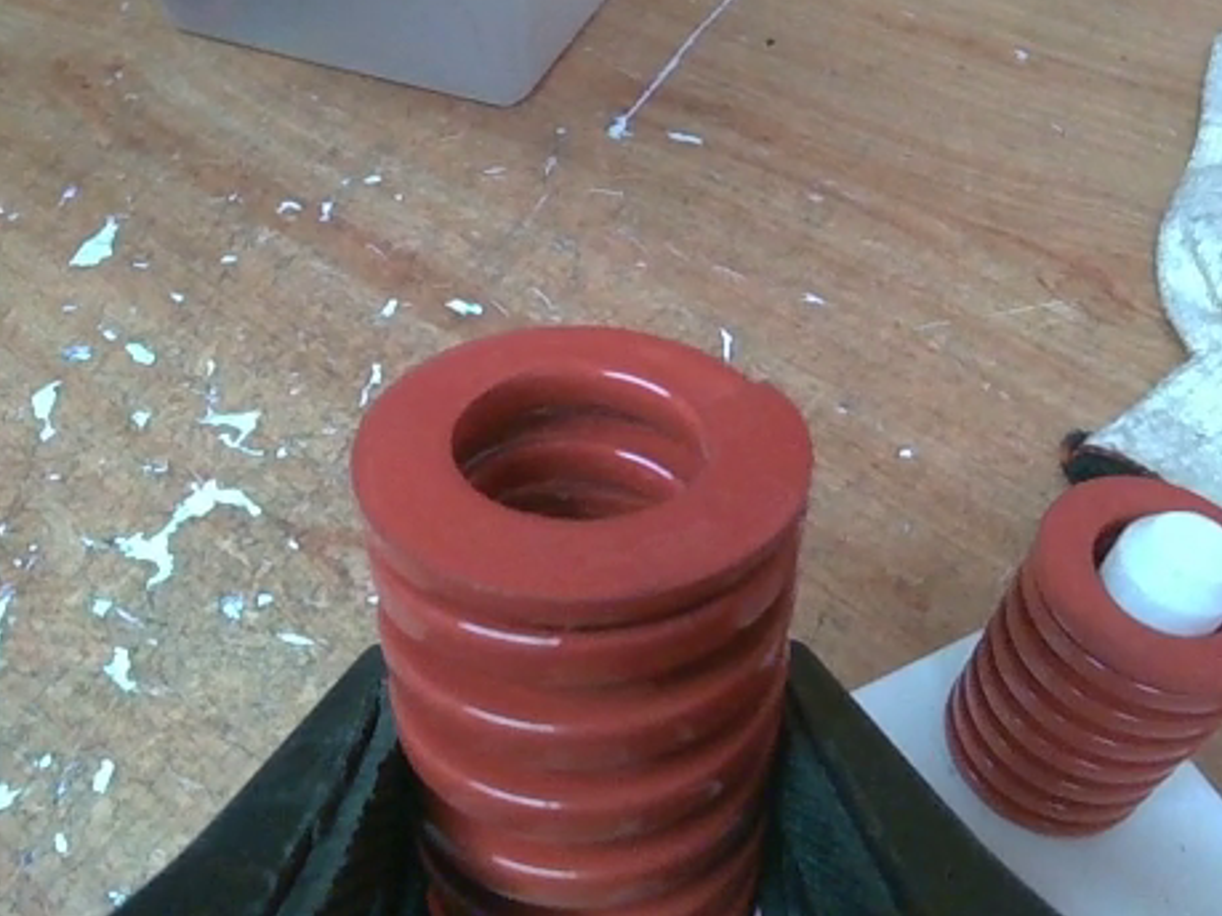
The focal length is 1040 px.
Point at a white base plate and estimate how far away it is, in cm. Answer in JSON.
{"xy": [1175, 888], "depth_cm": 14.6}
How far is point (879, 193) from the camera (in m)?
0.27
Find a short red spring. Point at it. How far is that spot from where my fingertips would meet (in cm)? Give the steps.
Where the fingertips would meet: pixel (594, 692), depth ~ 9.6 cm
Short red spring: pixel (584, 493), depth ~ 8.1 cm
Forward = object depth - fingertip depth = 8.1 - 9.6 = -1.5 cm
Right of the fingertips ~ -0.1 cm
Down from the fingertips ~ -2.1 cm
Distance = sqrt(forward**2 + right**2 + down**2) = sqrt((-1.5)**2 + (-0.1)**2 + (-2.1)**2) = 2.6 cm
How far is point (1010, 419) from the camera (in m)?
0.22
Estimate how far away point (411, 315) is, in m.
0.25
